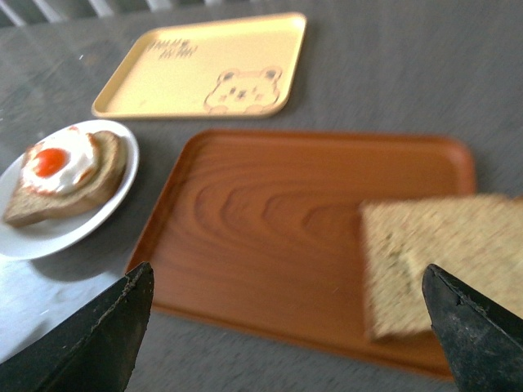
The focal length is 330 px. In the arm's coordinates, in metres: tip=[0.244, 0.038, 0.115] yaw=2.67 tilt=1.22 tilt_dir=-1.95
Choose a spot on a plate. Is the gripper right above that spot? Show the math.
Plate: at (249, 241)
Where the gripper would land: (326, 381)
Error right in the picture ≈ -0.058 m
Error up in the picture ≈ 0.120 m
Picture right, in the arm's axes = (cos(yaw), sin(yaw)) = (cos(2.67), sin(2.67)) = (-0.891, 0.454)
Picture up, in the arm's axes = (-sin(yaw), cos(yaw)) = (-0.454, -0.891)
Move = error right · picture right + error up · picture up = -0.058 · (-0.891, 0.454) + 0.120 · (-0.454, -0.891) = (-0.003, -0.133) m
Goal = tip + move = (0.244, 0.038) + (-0.003, -0.133) = (0.241, -0.095) m
Distance to move = √((-0.003)² + (-0.133)²) = 0.133 m
Lined up (within 0.02 m)? 0.133 ≥ 0.02, so no
